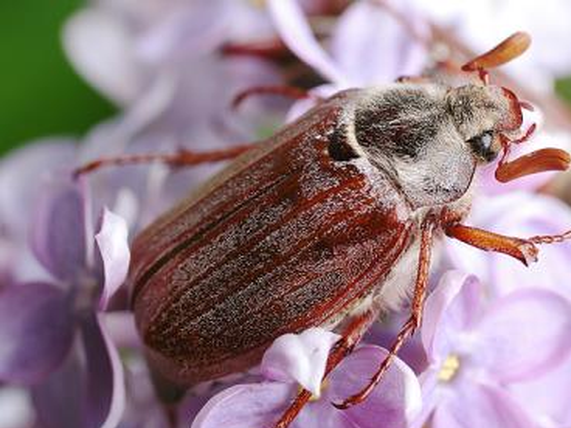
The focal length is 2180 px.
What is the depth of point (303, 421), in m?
0.13
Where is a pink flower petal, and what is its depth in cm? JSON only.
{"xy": [528, 334], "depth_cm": 13.0}
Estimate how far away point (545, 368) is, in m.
0.13
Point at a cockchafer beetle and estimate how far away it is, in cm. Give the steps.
Position in the image: (325, 224)
Endpoints: (143, 340), (520, 103)
Size in the image = √((520 - 143)² + (340 - 103)²) = 445 px
Physical size ≈ 2.6 cm
Distance from the camera = focal length · physical size / size in the image = 2180 · 2.6 / 445 = 12.7 cm
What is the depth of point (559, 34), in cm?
16.8
